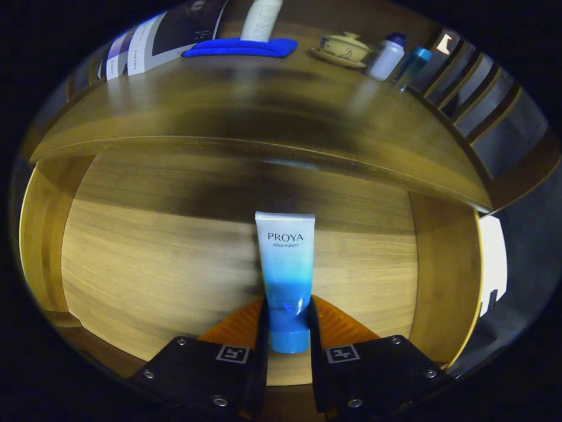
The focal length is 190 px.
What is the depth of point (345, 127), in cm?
10.2
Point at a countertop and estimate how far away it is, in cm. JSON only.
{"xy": [259, 111], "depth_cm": 9.2}
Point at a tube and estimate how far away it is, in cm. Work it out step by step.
Location: (285, 275)
Opposite edges: (264, 282), (312, 282)
Size in the image = 312 - 264 = 48 px
Actual size ≈ 3.3 cm
Distance from the camera = focal length × actual size / size in the image = 190 × 3.3 / 48 = 13.1 cm
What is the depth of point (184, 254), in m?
0.167
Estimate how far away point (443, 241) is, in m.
0.177
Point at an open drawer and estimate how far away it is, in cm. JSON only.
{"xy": [141, 258], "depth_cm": 15.3}
